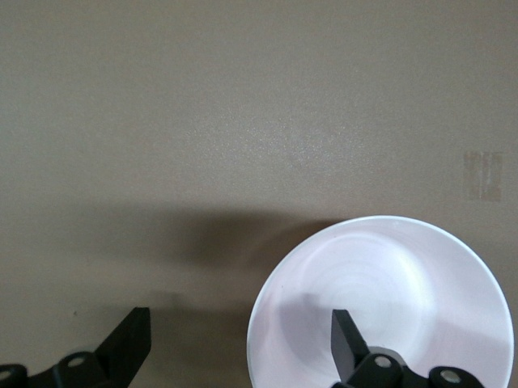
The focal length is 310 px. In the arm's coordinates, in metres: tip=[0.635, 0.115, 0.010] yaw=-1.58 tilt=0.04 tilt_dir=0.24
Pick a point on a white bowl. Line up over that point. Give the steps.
White bowl: at (423, 299)
Where the gripper would land: (243, 305)
Error right in the image ≈ 0.100 m
Error up in the image ≈ 0.003 m
Image right, in the arm's axes = (cos(yaw), sin(yaw)) = (cos(-1.58), sin(-1.58)) = (-0.009, -1.000)
Image up, in the arm's axes = (-sin(yaw), cos(yaw)) = (1.000, -0.009)
Move = error right × image right + error up × image up = 0.100 × (-0.009, -1.000) + 0.003 × (1.000, -0.009) = (0.002, -0.100) m
Goal = tip + move = (0.635, 0.115) + (0.002, -0.100) = (0.637, 0.015) m
Distance to move = √(0.002² + (-0.100)²) = 0.100 m
Lined up before the move (within 0.02 m)? 0.100 ≥ 0.02, so no
